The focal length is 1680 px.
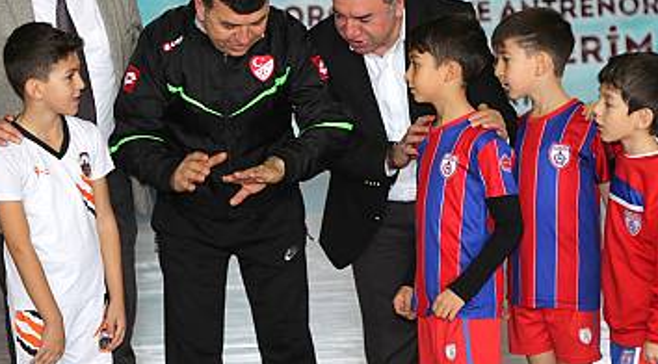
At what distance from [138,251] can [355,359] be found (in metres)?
3.31

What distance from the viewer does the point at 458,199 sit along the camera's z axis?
4919 mm

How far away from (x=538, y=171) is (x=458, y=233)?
0.33 m

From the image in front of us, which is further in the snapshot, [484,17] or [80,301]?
[484,17]

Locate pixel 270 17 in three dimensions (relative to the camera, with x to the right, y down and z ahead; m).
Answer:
(-0.18, -0.52, 5.29)

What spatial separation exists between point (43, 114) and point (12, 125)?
10cm

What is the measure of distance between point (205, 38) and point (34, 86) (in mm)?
567

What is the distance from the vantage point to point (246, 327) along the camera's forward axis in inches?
329

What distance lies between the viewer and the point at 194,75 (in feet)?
16.8

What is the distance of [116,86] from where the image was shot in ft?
18.1

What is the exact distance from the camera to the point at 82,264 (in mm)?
4971

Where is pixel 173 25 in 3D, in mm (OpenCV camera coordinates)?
(-478, -484, 5180)

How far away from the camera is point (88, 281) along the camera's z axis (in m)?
4.99

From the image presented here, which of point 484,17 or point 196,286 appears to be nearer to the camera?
point 196,286

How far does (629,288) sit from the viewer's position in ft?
16.1

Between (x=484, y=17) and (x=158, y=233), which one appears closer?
(x=158, y=233)

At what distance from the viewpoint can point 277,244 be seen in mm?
5314

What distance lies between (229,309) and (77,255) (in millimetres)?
3855

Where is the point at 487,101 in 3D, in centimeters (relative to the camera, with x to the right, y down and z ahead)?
(50, -25, 529)

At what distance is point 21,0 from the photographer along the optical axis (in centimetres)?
538

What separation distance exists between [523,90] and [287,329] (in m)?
1.10
